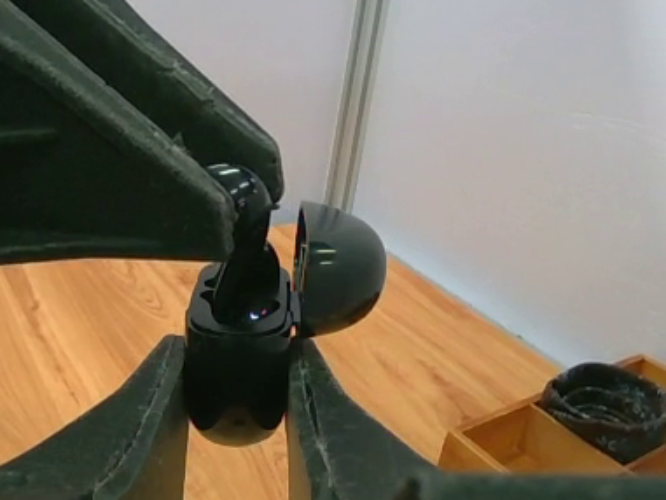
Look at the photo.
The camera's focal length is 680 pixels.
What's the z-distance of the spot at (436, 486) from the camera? 3.6 cm.
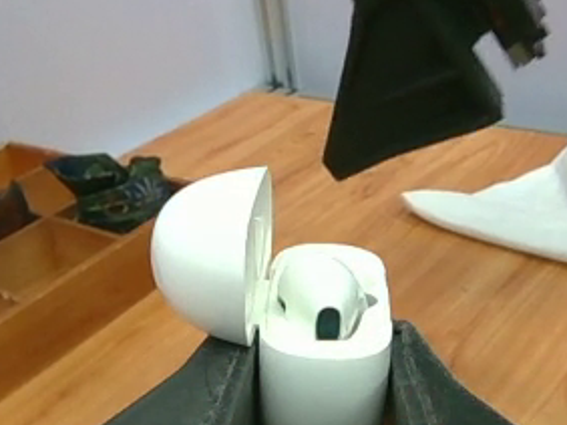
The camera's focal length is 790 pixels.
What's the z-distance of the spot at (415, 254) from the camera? 57.0 cm.
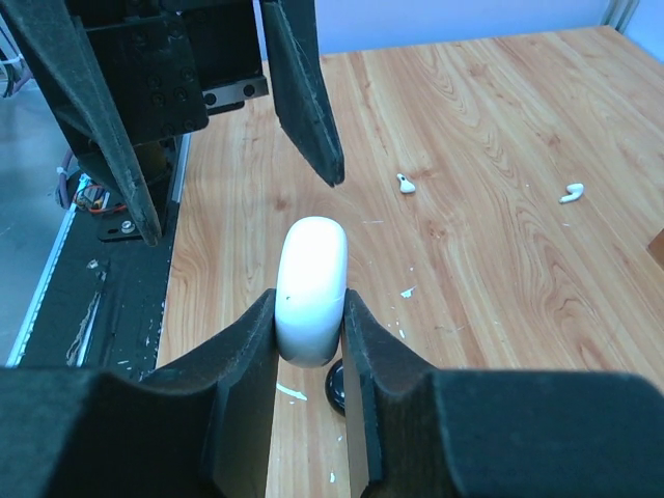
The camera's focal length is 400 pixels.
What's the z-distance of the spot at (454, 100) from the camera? 57.2 cm.
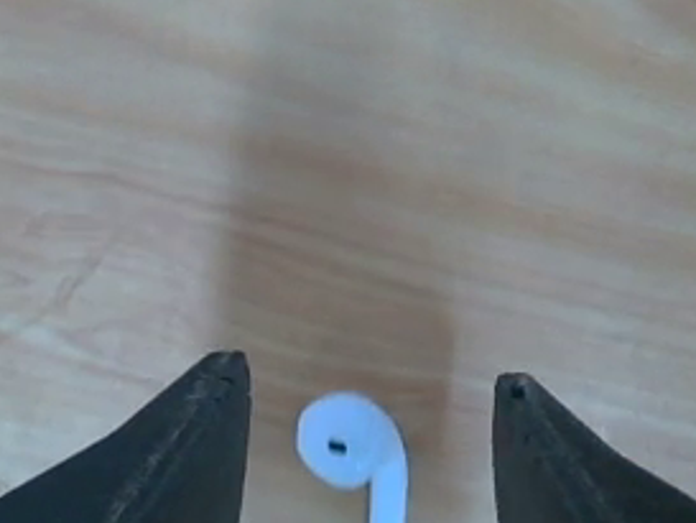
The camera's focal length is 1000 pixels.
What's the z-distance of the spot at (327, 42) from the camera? 17.2 cm.
